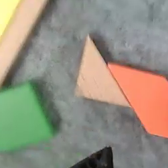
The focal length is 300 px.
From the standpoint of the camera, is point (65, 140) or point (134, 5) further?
point (65, 140)

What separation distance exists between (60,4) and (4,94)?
0.188 ft

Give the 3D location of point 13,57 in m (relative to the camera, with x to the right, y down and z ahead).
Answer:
(-0.037, -0.013, 0.170)

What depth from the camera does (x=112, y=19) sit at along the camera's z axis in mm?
170

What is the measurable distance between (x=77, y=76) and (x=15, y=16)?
0.044m

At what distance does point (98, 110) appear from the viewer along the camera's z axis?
0.183m

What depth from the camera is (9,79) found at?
0.182 meters

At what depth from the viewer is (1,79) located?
6.85 inches

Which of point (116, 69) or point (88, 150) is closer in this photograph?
point (116, 69)

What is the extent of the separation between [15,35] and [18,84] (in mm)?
29

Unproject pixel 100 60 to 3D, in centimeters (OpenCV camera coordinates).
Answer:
(0.9, -1.3, 16.8)

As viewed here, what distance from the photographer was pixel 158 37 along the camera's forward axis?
6.69 inches

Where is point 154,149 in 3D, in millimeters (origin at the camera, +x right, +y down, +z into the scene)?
(44, 42, 185)

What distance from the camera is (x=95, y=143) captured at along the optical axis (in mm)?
188

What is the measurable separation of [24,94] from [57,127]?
3.0 centimetres

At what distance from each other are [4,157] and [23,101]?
44mm

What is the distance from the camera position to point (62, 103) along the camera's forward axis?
183 mm

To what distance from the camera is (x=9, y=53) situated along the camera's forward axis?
0.170 m

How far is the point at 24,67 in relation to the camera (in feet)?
0.590

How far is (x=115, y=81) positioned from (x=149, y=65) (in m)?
0.023

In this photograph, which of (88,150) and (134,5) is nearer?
(134,5)
